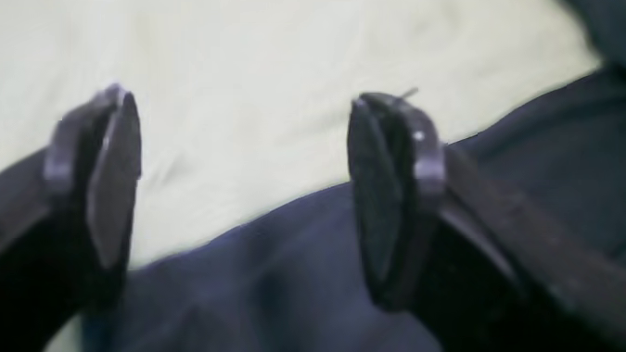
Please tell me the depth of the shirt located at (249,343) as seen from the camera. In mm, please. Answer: about 238 mm
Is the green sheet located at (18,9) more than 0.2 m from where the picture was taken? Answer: yes
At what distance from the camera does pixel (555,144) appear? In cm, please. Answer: about 31.2 cm
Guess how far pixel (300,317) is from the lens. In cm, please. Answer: about 24.7 cm
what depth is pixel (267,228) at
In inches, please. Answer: about 10.4 in
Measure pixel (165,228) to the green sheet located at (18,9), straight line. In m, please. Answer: about 0.170 m
